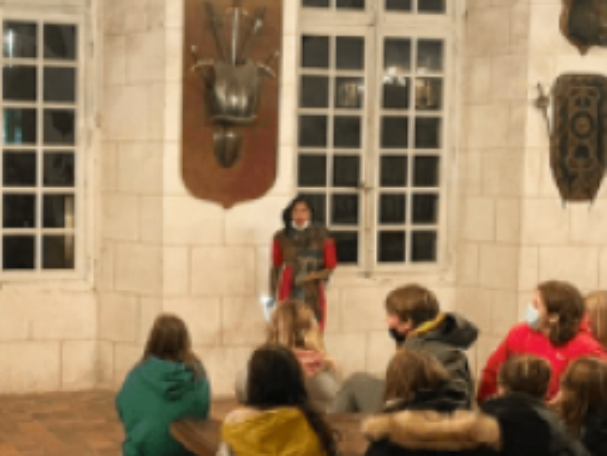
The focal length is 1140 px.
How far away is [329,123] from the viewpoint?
27.3 ft

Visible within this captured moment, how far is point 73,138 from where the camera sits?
7593 millimetres

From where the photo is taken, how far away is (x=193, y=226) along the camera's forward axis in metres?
7.37

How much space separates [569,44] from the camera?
27.5ft

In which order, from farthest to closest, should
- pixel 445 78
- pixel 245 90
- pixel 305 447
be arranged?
pixel 445 78, pixel 245 90, pixel 305 447

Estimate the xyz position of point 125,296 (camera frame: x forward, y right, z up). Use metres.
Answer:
(7.51, -1.18, -0.46)

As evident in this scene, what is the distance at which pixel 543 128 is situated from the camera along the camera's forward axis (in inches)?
328

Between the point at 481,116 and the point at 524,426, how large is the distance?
5.57 m

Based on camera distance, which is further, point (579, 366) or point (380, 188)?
point (380, 188)

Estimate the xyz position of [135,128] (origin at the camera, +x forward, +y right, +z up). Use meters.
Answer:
(7.42, -1.10, 0.65)

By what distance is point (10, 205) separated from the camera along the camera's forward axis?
743 centimetres

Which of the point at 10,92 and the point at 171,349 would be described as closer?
the point at 171,349

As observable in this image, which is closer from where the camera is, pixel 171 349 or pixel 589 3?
pixel 171 349

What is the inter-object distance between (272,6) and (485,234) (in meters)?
2.41

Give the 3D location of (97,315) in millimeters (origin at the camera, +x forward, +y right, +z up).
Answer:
(7634, -1396, -594)

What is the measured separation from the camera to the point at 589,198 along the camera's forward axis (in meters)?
8.54

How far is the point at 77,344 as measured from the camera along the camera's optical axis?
7.58 metres

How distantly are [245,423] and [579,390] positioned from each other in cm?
107

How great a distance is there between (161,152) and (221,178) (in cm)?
43

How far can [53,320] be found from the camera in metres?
7.49

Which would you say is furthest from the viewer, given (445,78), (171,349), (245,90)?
(445,78)

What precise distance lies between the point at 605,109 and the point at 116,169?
354 centimetres

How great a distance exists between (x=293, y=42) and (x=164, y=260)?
5.53 feet
